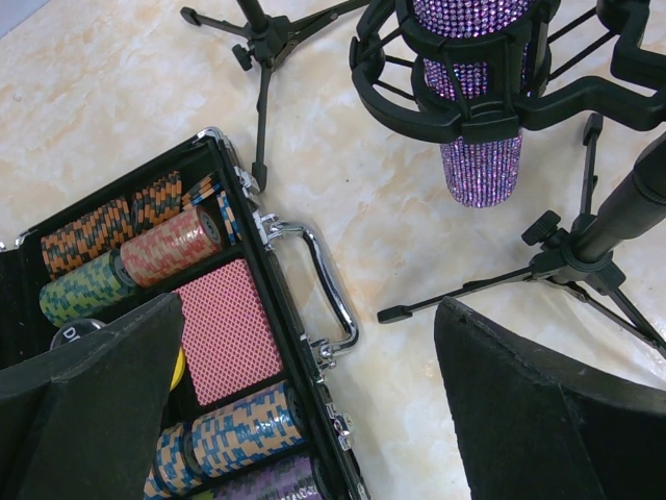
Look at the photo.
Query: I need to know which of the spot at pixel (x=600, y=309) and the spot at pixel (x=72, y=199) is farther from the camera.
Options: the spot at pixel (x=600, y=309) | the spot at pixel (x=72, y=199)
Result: the spot at pixel (x=72, y=199)
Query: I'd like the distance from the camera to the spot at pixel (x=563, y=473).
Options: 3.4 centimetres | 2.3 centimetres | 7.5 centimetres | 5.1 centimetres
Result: 7.5 centimetres
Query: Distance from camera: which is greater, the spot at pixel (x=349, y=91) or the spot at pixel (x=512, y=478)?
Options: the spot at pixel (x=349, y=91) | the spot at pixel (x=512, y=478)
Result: the spot at pixel (x=349, y=91)
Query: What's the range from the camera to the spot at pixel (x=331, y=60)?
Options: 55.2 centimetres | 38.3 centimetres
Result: 38.3 centimetres
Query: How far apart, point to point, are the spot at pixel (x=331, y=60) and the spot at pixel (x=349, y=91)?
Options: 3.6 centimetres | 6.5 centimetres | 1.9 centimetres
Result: 3.6 centimetres
